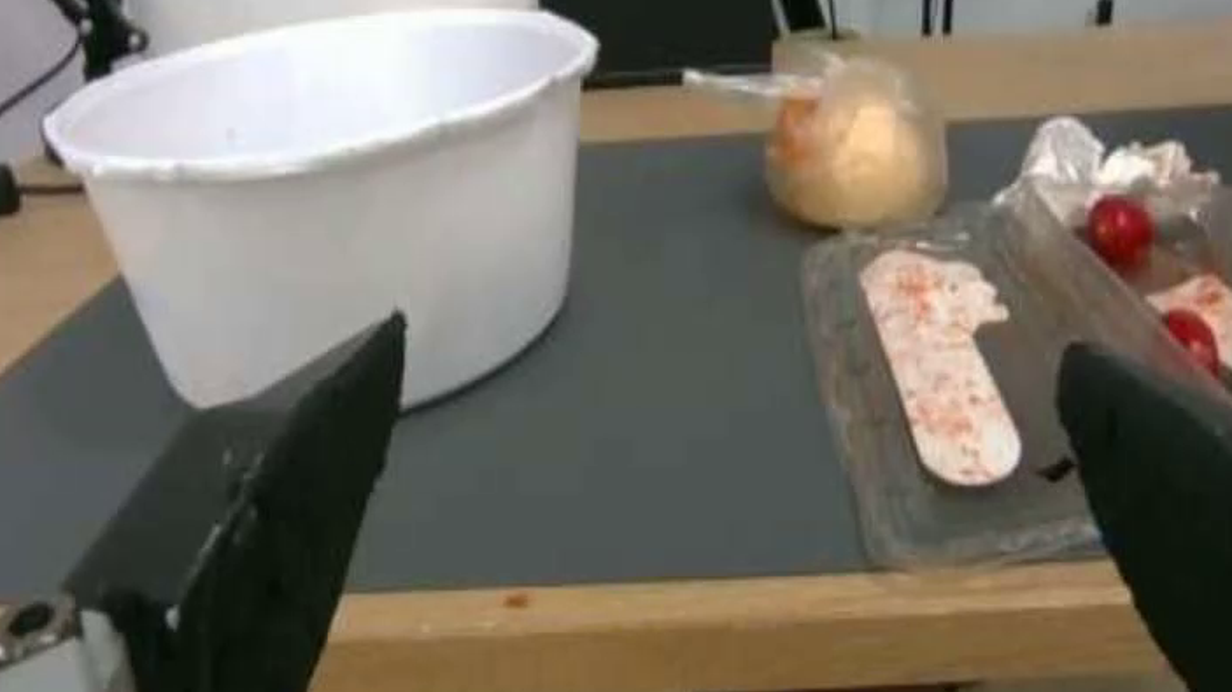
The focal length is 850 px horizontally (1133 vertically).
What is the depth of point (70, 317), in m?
0.429
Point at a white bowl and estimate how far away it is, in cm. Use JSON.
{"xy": [298, 184], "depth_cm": 28.0}
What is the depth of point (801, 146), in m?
0.442
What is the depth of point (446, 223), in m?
0.310
